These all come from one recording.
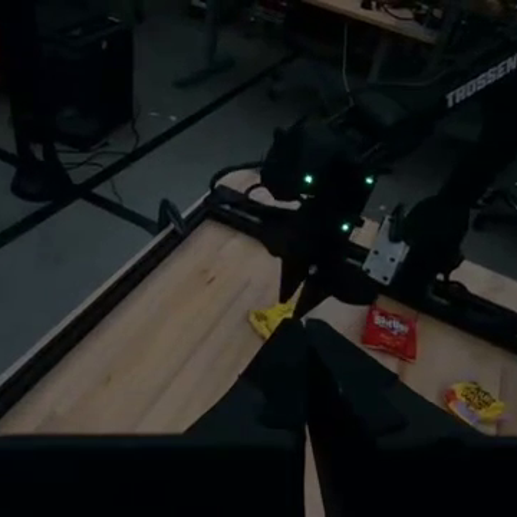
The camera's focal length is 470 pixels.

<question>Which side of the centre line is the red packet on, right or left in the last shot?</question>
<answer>right</answer>
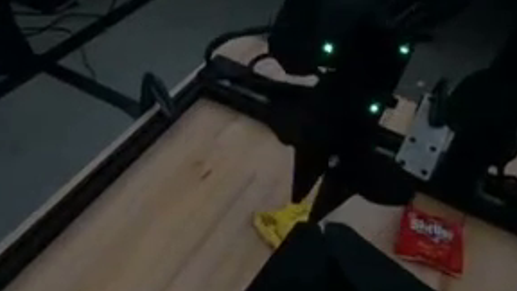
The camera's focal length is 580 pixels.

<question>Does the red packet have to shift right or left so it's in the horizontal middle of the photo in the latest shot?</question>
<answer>left</answer>
